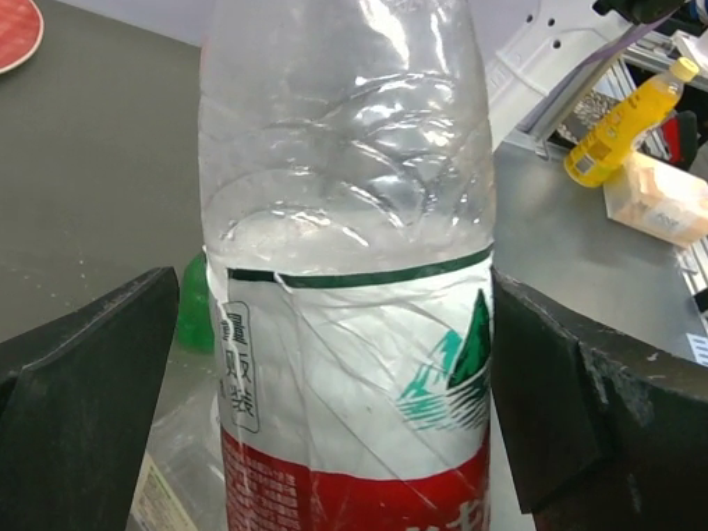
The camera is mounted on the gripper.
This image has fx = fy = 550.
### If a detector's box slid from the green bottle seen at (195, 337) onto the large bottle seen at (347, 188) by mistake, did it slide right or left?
Right.

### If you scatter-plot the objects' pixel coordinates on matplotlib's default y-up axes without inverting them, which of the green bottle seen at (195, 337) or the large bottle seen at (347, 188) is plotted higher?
The green bottle.

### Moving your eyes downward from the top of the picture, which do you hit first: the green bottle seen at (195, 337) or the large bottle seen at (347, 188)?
The large bottle.

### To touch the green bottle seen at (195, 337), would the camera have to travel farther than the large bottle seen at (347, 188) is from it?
Yes.

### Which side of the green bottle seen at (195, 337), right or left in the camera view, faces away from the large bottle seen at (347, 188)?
Left.

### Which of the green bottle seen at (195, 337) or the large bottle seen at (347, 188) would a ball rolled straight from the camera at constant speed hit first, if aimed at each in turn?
The large bottle.

